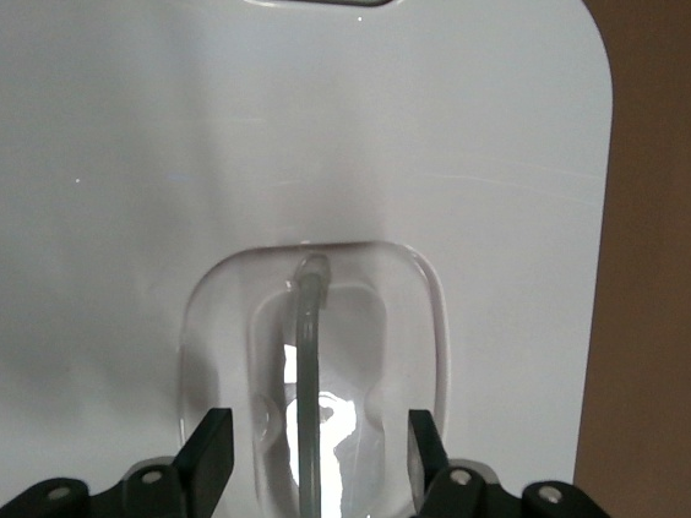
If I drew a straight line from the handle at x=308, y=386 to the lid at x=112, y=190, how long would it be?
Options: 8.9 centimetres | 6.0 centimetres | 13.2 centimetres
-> 8.9 centimetres
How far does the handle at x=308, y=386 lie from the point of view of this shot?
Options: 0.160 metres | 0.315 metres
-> 0.160 metres
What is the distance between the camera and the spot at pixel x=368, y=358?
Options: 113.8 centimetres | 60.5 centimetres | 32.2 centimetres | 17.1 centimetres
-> 17.1 centimetres
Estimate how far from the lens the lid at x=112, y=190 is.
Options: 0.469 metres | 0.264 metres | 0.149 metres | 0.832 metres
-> 0.149 metres
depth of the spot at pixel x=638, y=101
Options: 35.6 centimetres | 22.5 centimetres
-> 35.6 centimetres
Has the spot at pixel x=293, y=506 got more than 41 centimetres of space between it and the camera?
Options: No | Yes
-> No
